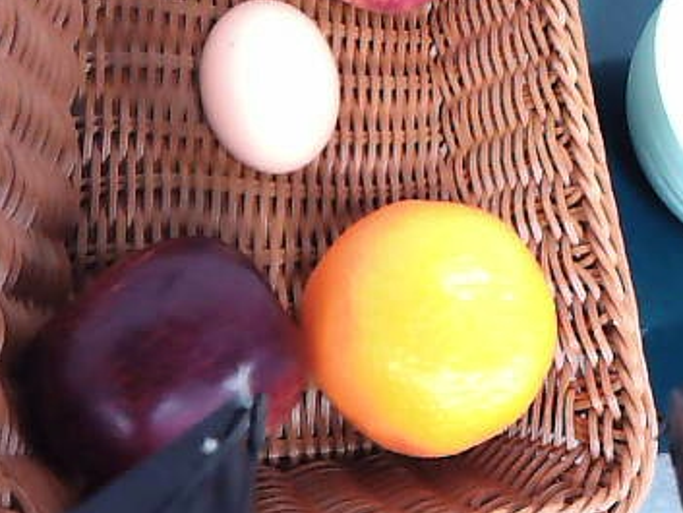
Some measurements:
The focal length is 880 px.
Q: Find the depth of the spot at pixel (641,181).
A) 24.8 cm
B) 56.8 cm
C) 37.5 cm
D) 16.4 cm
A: C
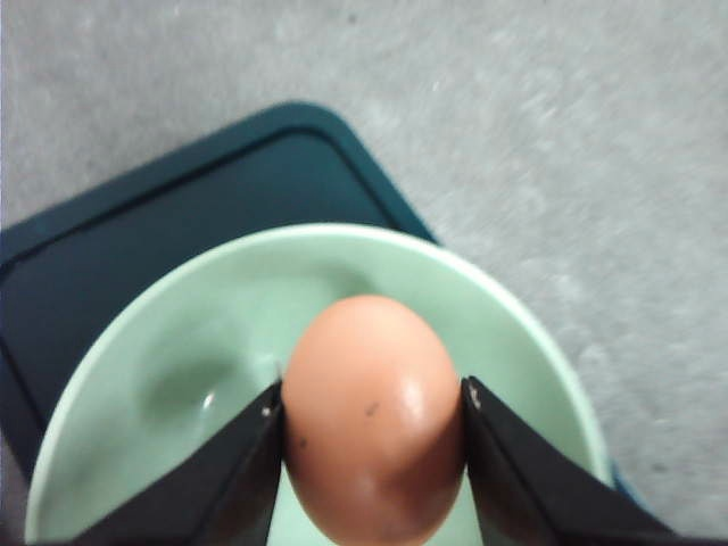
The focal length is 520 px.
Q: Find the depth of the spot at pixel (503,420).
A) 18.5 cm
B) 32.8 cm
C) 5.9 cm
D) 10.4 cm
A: D
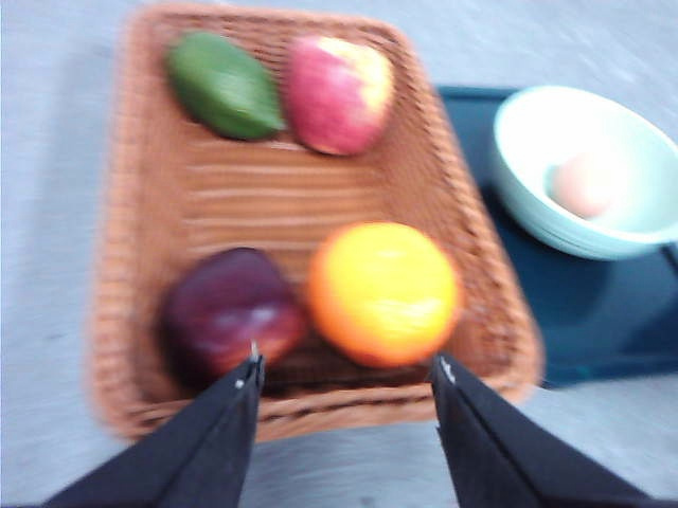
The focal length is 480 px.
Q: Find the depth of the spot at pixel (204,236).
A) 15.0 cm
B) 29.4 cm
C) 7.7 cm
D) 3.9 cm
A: B
